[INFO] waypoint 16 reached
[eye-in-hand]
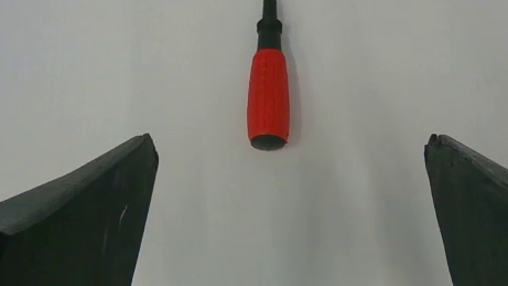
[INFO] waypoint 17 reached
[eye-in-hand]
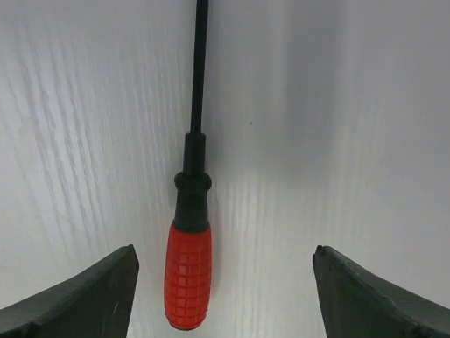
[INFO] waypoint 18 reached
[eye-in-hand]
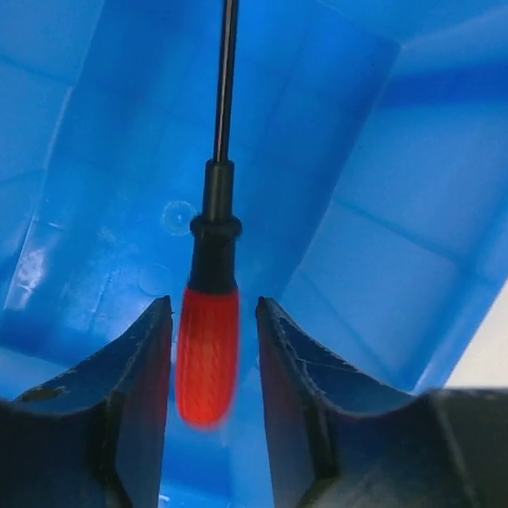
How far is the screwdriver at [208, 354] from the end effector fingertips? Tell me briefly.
About 1.6 centimetres straight-line.
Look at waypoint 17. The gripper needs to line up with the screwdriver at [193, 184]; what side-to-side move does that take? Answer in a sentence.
It comes to 1.5 centimetres left.
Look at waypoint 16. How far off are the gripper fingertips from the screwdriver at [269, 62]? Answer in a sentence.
That's about 12.3 centimetres.
